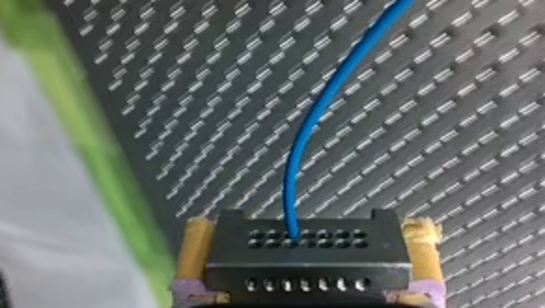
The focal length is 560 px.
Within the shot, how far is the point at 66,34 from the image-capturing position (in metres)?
0.356

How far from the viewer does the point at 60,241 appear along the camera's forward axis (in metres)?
0.563

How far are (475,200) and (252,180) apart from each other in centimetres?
14.7

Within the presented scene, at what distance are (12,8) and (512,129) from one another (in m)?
0.304

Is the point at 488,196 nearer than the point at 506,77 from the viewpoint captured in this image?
No

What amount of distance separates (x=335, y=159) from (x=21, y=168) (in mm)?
292

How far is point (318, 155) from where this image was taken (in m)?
0.351

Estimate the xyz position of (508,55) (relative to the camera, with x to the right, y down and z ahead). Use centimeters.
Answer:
(11.2, -4.7, 26.3)

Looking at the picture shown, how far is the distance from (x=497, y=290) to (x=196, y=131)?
0.759 feet

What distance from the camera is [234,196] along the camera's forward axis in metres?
0.407

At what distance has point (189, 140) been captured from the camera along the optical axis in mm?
387

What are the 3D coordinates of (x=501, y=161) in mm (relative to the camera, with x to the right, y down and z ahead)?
(127, 4, 306)

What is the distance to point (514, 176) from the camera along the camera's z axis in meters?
0.312

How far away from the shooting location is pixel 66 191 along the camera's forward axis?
0.489m

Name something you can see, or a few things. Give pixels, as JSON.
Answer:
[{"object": "blue cable", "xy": [344, 77]}, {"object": "connector", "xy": [308, 252]}]

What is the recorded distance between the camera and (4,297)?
73.0 centimetres

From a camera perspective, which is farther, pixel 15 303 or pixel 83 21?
pixel 15 303

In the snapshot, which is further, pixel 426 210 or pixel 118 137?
pixel 118 137
